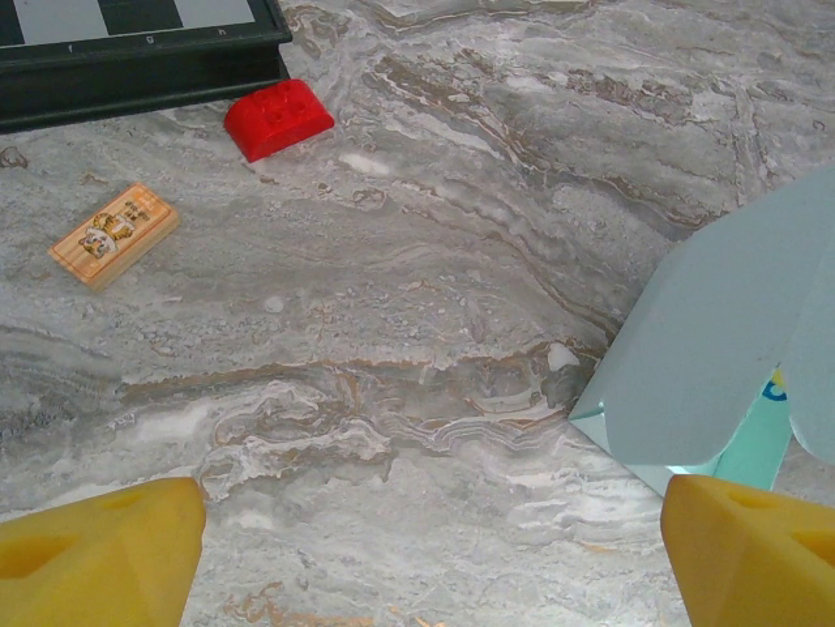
Reading the photo right to left like a line of Arabic text, do you come to the small printed wooden tile at (137, 218) after or before the photo's centre? Format: JSON
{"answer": "after"}
The red block at (274, 118) would fall on which page of a book spread, left or right, if the image is printed mirrored? Format: JSON
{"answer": "right"}
Someone sharing the camera's viewpoint is told to glance toward the small printed wooden tile at (137, 218). With 12 o'clock straight ahead, should they glance nearer 9 o'clock or 3 o'clock? Format: JSON
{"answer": "9 o'clock"}
Would you disagree or agree that, from the camera's view, the red block at (274, 118) is not on the gripper's right? Format: JSON
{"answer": "agree"}
Treated as a south-up map, would the small printed wooden tile at (137, 218) lie to the south of the red block at (274, 118)? Format: JSON
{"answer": "no"}
